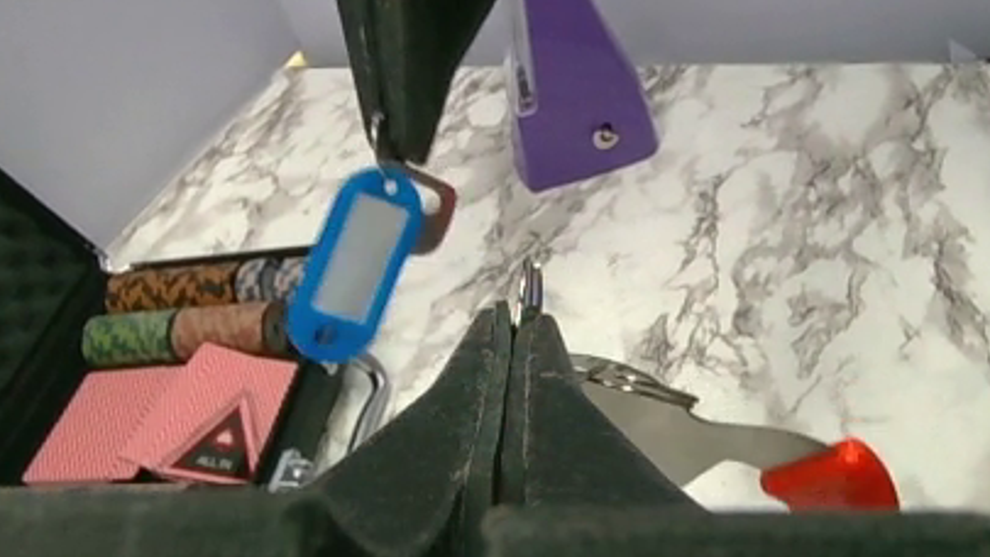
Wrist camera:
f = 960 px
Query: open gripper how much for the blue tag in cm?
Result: My estimate is 2.1 centimeters.
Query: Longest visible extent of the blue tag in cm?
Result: 4.9 centimeters or so.
